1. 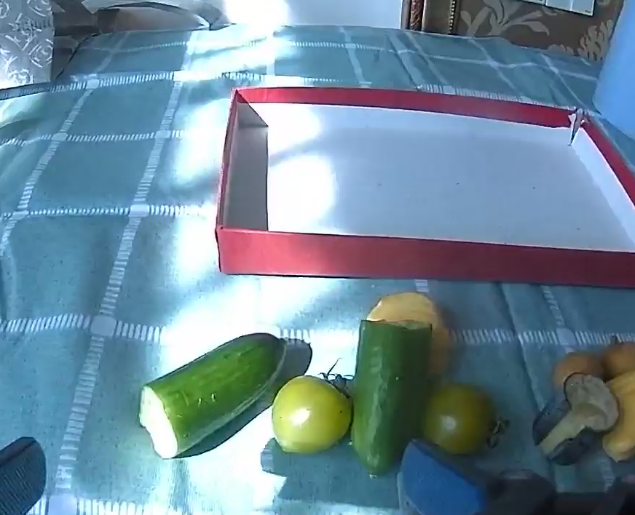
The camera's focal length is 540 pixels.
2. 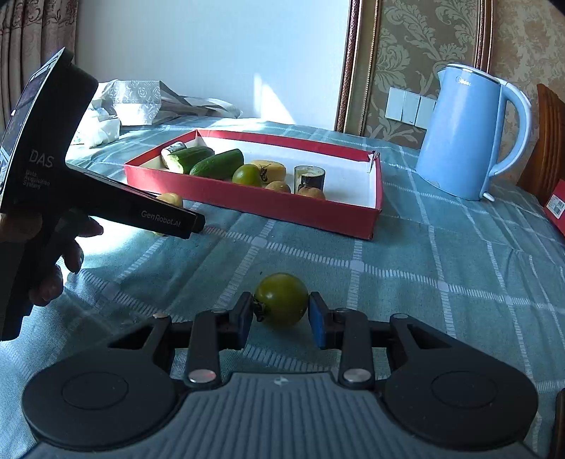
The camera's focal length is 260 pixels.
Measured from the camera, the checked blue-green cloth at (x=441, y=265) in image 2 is 9.2 inches away.
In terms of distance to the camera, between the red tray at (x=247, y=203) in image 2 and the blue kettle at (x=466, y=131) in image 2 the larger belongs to the blue kettle.
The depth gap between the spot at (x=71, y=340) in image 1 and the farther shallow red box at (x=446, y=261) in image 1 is 1.9 inches.
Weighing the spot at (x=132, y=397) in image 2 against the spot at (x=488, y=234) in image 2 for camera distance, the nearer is the spot at (x=132, y=397) in image 2.
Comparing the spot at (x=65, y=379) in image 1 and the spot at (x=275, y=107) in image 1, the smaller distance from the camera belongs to the spot at (x=65, y=379) in image 1.
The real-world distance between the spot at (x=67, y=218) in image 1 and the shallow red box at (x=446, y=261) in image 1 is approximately 9.7 inches.
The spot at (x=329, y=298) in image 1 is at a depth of 12.2 inches.
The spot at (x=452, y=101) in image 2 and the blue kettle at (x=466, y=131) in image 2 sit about 2.2 inches from each other.
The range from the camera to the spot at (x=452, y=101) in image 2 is 13.3 inches.
